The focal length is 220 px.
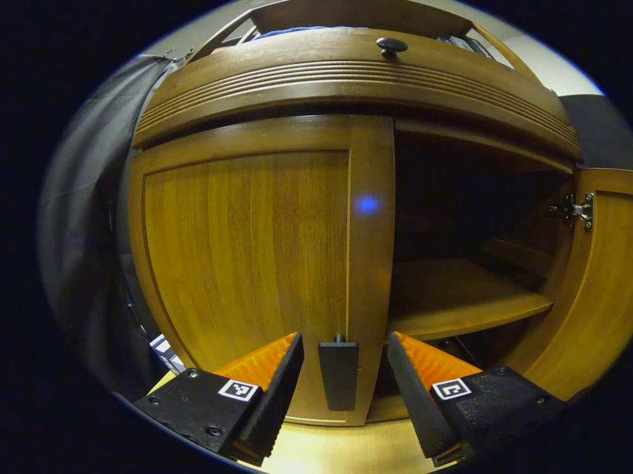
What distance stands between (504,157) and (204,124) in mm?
294

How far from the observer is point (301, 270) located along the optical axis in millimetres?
161

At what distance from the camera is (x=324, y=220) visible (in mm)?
151

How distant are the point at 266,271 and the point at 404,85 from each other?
20.1cm

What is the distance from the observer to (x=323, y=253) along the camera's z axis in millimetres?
157

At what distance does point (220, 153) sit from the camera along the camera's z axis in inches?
5.67

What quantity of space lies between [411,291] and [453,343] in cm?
33.7

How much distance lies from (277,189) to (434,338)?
0.207 meters

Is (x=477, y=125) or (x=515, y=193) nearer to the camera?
(x=477, y=125)

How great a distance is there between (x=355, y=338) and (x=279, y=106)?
22.7 centimetres

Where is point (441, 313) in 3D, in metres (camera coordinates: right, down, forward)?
(0.137, 0.098, 0.192)

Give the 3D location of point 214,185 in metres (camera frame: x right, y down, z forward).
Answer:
(-0.083, -0.046, 0.151)

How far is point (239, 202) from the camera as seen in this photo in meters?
0.153

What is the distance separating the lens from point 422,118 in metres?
0.125

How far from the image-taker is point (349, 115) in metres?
0.127

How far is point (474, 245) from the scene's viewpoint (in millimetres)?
365

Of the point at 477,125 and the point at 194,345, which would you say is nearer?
the point at 477,125

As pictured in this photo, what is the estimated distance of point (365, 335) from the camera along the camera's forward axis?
0.165 meters

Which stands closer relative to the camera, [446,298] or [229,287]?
[229,287]

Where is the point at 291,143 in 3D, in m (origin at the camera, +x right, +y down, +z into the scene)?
(-0.020, -0.076, 0.137)

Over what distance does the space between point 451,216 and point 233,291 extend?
1.498 feet
